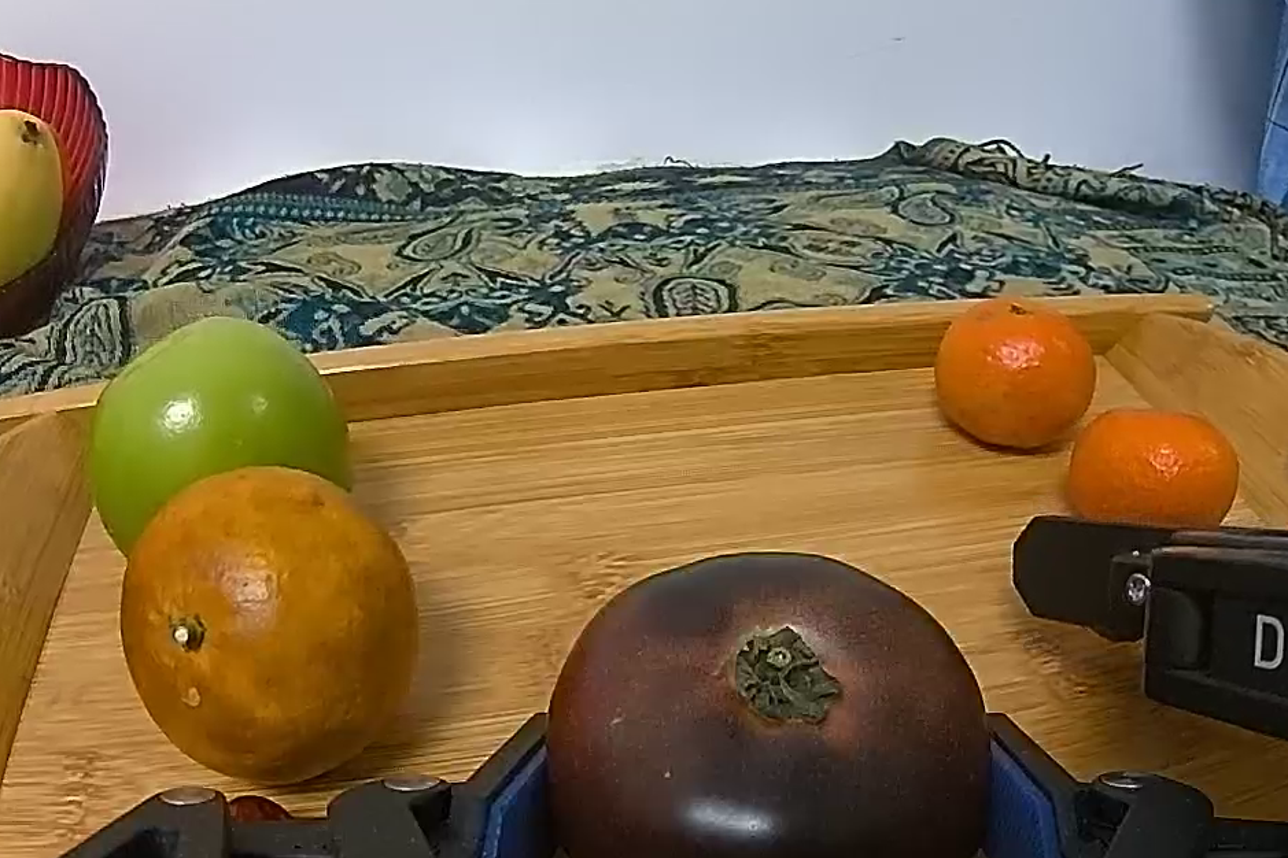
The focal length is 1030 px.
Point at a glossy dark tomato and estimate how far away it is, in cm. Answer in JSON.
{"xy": [768, 753], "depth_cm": 11.7}
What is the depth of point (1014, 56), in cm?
64.3
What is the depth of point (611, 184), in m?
0.52
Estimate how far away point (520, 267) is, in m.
0.38
